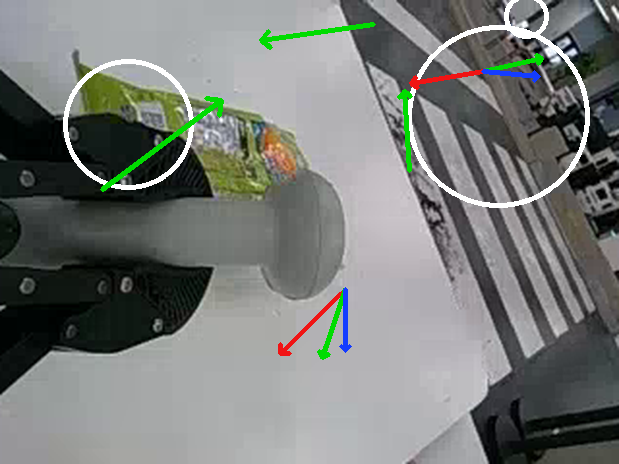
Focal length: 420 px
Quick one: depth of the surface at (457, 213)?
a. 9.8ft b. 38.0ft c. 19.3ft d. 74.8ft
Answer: a. 9.8ft
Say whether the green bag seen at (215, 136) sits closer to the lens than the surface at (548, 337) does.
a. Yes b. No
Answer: a. Yes
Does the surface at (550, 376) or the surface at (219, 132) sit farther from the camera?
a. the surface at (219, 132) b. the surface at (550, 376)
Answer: b. the surface at (550, 376)
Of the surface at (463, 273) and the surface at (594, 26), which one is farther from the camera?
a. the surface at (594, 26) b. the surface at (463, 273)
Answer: a. the surface at (594, 26)
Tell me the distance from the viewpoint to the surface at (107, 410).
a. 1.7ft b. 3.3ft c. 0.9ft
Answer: c. 0.9ft
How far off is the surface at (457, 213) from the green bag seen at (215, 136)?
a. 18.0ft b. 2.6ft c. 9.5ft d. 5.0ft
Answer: c. 9.5ft
